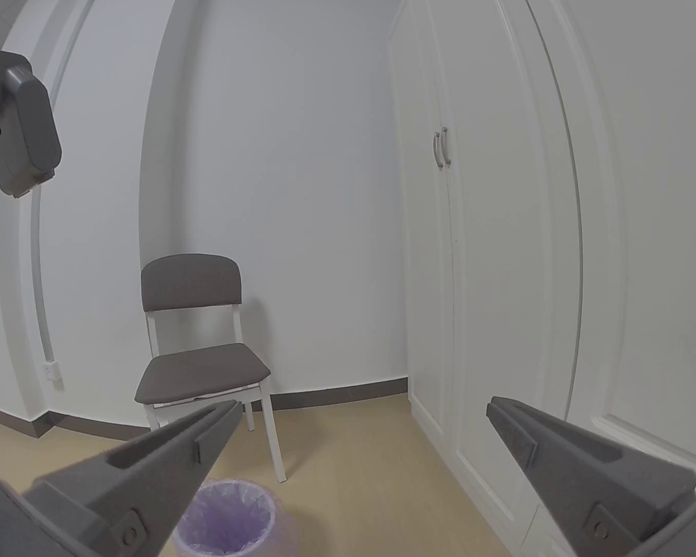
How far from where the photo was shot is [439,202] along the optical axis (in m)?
0.746

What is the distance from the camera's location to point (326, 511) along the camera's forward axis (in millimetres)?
660

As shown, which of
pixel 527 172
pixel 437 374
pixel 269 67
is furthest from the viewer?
pixel 269 67

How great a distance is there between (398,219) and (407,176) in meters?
0.334

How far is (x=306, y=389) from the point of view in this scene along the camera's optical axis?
4.236ft

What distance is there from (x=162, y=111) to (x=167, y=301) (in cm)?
85.3

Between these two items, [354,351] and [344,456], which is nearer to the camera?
[344,456]

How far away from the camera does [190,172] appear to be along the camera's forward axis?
1.123 meters

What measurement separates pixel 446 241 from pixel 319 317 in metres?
0.745

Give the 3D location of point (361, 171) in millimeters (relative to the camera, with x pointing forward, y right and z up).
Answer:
(1241, 65, 517)

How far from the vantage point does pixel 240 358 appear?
85.4 cm

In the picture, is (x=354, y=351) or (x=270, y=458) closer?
(x=270, y=458)

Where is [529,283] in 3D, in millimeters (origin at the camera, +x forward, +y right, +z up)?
(430, 332, -11)

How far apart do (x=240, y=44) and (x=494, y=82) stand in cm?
138.4

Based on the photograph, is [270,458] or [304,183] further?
[304,183]

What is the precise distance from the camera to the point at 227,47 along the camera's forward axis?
3.524 ft

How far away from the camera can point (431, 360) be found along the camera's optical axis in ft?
2.908

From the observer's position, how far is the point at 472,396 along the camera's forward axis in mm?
633

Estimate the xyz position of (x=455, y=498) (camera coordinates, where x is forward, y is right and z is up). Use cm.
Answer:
(65.5, 32.6, -68.9)

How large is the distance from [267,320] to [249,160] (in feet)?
2.481

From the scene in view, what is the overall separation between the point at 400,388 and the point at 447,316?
30.27 inches

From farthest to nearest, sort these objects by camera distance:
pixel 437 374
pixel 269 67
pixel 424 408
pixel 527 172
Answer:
pixel 269 67 → pixel 424 408 → pixel 437 374 → pixel 527 172

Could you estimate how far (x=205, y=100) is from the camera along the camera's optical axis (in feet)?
3.589
